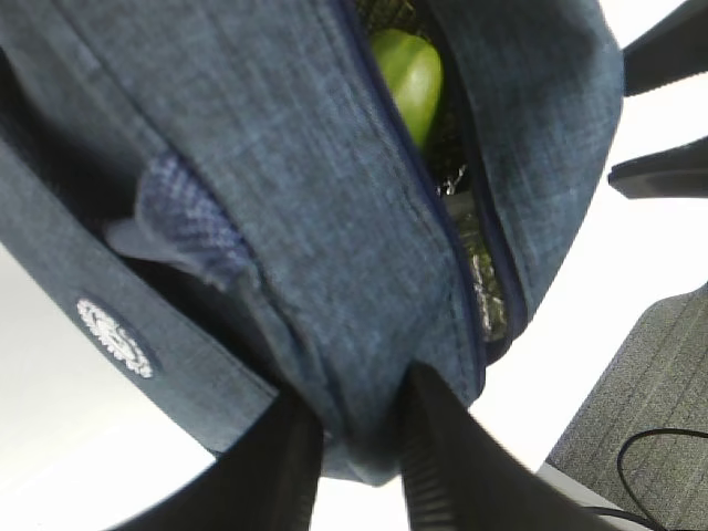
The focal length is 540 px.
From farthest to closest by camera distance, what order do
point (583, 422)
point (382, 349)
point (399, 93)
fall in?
1. point (583, 422)
2. point (399, 93)
3. point (382, 349)

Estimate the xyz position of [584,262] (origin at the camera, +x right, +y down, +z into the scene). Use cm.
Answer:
(13.0, 0.8, 30.7)

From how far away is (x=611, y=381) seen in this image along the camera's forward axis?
3.749 ft

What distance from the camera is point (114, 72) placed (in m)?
0.081

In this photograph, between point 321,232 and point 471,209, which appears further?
point 471,209

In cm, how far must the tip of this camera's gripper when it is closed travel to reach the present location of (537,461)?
18.8

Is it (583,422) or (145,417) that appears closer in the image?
(145,417)

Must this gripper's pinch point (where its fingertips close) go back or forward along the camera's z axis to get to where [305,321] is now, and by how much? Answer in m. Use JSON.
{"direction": "back", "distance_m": 0.029}

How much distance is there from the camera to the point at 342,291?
0.315 feet

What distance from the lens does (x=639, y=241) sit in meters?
0.321

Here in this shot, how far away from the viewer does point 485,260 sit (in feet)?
0.476

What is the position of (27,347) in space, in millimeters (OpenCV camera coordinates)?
(-131, 40, 220)

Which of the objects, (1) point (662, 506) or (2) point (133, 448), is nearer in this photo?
(2) point (133, 448)

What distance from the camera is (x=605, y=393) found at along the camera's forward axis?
44.57 inches

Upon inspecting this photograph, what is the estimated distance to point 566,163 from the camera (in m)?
0.131

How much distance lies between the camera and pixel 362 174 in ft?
0.317

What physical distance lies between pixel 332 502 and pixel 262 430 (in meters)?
0.177

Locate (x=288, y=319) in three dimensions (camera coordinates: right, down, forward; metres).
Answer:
(-0.011, 0.012, 0.091)

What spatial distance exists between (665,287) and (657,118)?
11.0 centimetres

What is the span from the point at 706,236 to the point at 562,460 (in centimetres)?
88.4

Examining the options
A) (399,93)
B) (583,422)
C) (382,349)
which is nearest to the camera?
(382,349)

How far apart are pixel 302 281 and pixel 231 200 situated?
0.018 meters

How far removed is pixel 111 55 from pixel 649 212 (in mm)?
327

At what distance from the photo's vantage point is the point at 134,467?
22.1 centimetres

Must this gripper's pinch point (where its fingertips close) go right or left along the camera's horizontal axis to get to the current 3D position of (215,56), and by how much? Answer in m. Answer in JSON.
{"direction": "left", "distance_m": 0.024}

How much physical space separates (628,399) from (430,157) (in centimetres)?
116.6

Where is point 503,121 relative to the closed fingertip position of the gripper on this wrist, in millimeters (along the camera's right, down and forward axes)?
(36, -68, 22)
